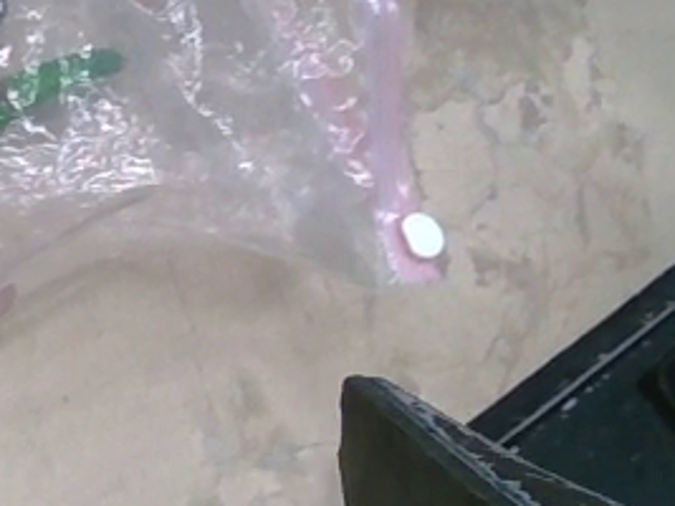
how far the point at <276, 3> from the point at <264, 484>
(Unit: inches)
approx 6.3 in

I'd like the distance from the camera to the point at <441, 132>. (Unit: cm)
Approximately 51.3 cm.

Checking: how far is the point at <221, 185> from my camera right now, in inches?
Looks like 12.6 in.

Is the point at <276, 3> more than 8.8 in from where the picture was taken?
yes

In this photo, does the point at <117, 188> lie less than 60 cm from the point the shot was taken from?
yes

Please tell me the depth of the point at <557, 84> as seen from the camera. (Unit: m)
Approximately 0.585 m.

